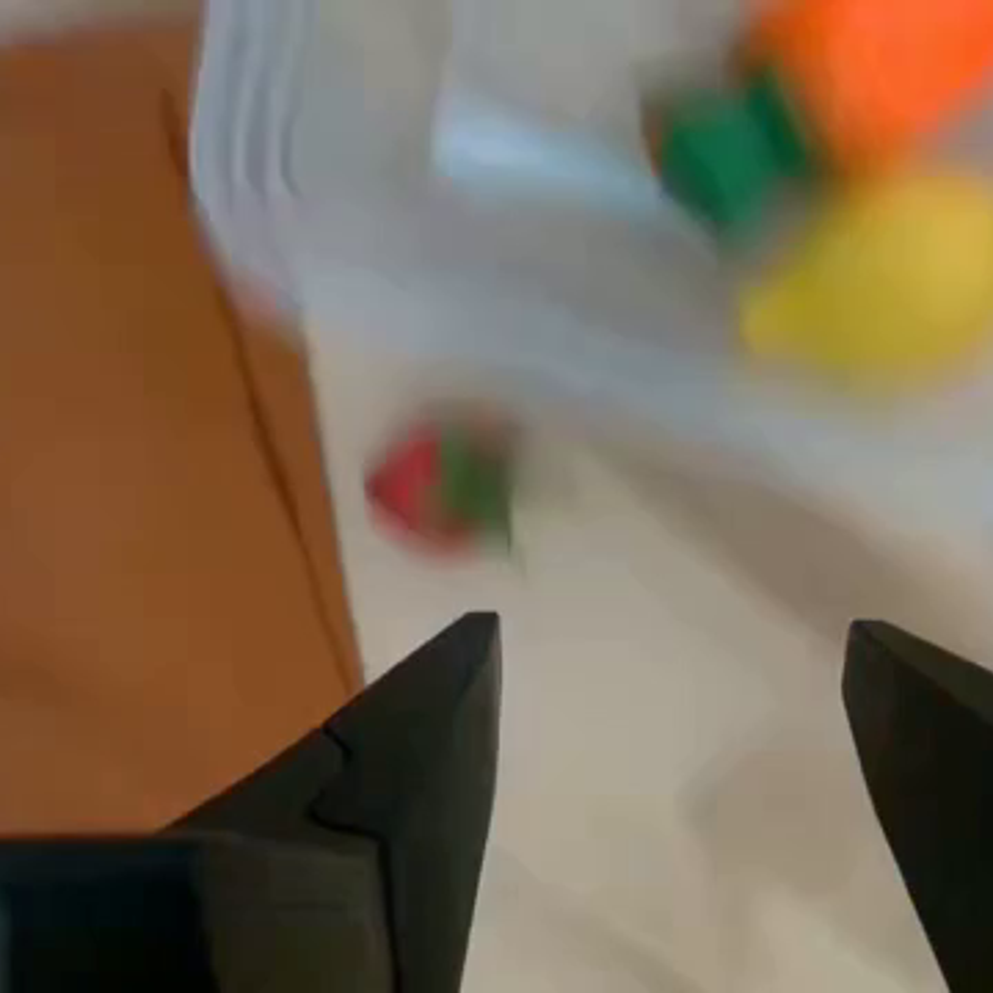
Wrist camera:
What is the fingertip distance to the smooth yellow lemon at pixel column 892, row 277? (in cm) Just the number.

9.8

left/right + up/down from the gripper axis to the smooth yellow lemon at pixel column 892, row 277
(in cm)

4.8 right; 3.7 up

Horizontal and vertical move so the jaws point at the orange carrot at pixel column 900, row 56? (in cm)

4.6 right; 7.4 up

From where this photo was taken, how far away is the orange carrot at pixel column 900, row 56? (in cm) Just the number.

15.6

